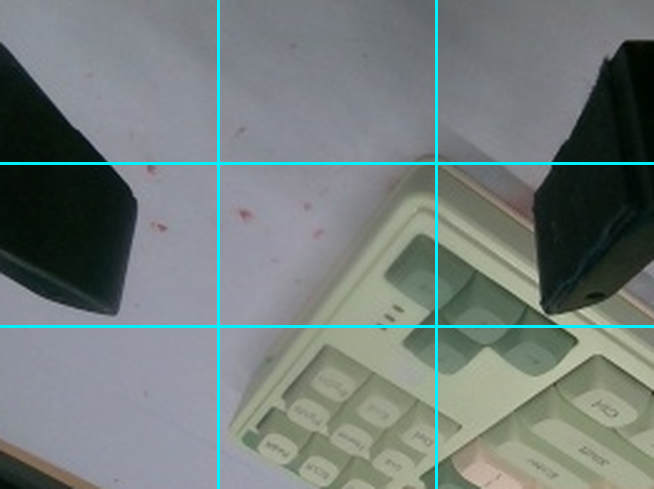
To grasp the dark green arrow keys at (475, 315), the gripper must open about 1.6 cm.
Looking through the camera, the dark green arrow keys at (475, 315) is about 15.4 cm away.
